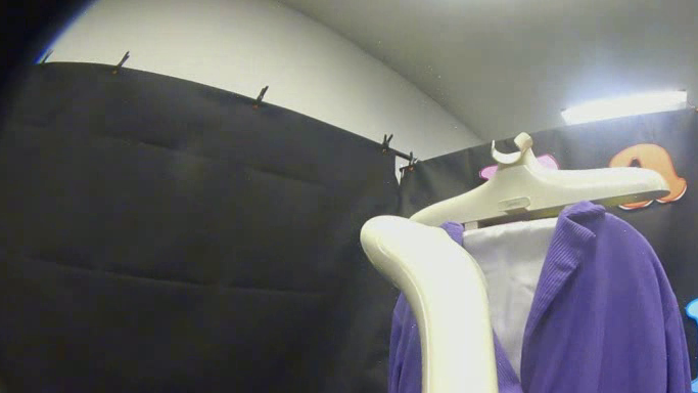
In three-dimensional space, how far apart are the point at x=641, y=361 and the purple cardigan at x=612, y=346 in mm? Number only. 36
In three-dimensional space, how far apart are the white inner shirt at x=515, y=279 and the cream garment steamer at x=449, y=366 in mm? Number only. 274
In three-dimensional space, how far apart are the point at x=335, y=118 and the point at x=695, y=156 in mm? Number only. 1720
